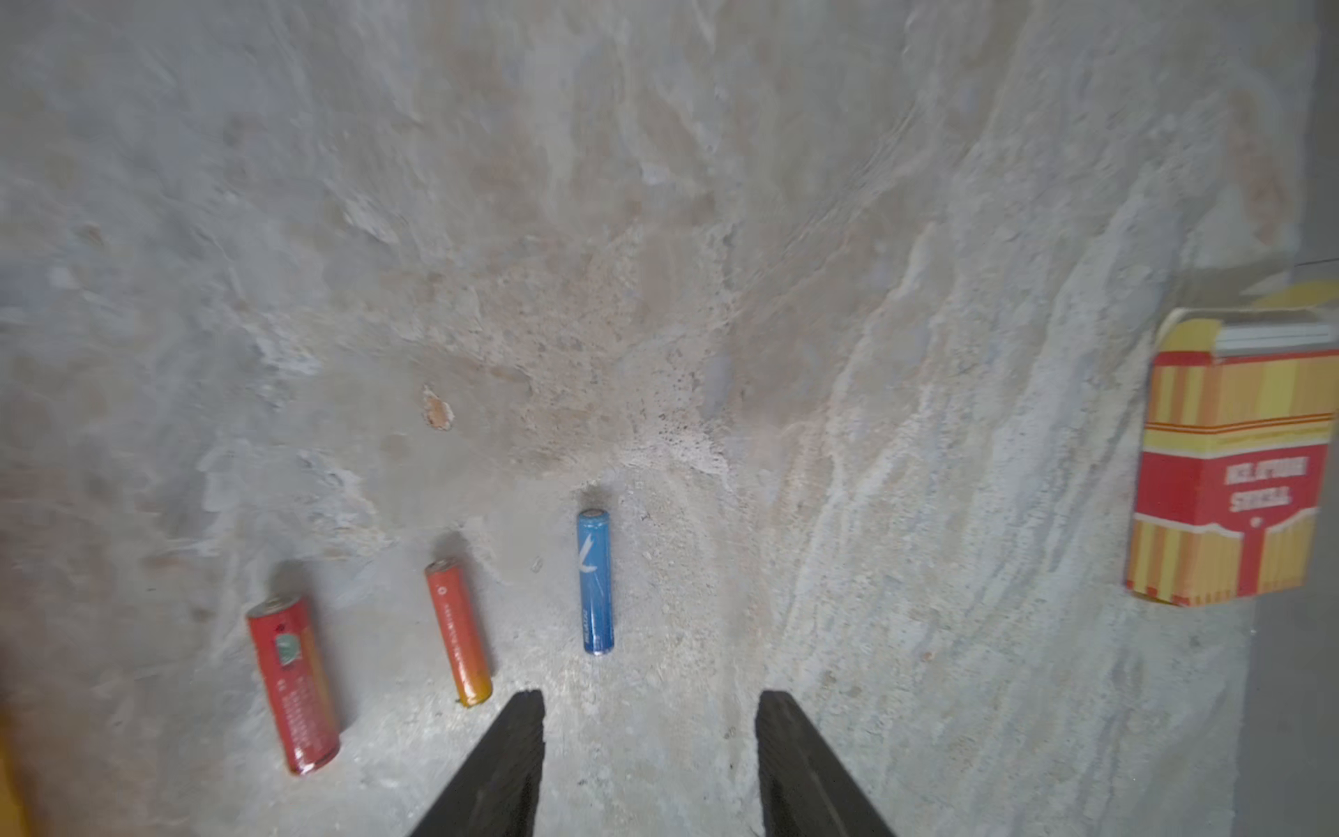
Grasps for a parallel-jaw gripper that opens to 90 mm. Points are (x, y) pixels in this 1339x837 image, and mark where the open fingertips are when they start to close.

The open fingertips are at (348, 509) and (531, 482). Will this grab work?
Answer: No

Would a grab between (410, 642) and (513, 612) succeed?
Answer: Yes

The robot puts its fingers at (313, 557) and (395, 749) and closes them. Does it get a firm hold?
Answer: No

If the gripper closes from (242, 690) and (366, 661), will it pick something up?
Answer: Yes

